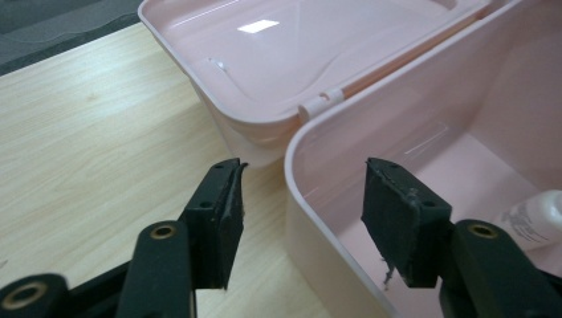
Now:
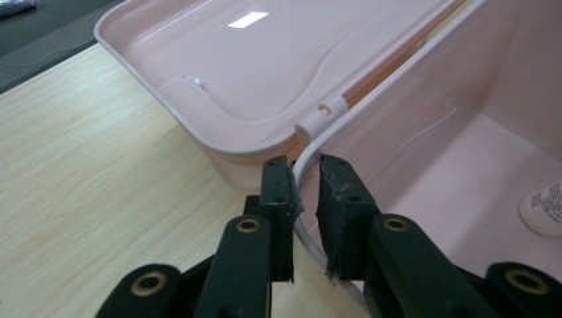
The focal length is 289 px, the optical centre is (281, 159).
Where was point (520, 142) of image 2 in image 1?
[502, 165]
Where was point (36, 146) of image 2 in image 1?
[52, 120]
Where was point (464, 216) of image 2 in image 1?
hidden
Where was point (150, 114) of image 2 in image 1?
[163, 102]
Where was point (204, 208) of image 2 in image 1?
hidden
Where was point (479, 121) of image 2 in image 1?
[468, 141]
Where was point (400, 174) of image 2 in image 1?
hidden
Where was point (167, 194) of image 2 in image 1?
[173, 178]
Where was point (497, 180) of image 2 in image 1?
[479, 197]
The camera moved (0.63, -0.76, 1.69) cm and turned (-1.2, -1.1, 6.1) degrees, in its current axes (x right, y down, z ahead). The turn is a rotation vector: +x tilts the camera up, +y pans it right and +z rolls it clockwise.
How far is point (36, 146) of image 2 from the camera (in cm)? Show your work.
Match in image 1: (52, 120)
Lens distortion: small
Without the rotation = (52, 120) rotated by (1.2, 1.1, -6.1) degrees = (57, 138)
Parallax in x = 57 − 36 = 21 px
Pixels from centre = 57 − 281 = -224 px
Depth = (focal length × move right − pixels from centre × move ahead) / parallax = (289 × 0.63 − (-224) × 1.69) / 21 = (182.07 − (-378.56)) / 21 = 560.63 / 21 = 26.7 cm
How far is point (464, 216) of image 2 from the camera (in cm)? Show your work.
Match in image 1: hidden, so can't triangulate
Depth by eye ≈ 20.7 cm
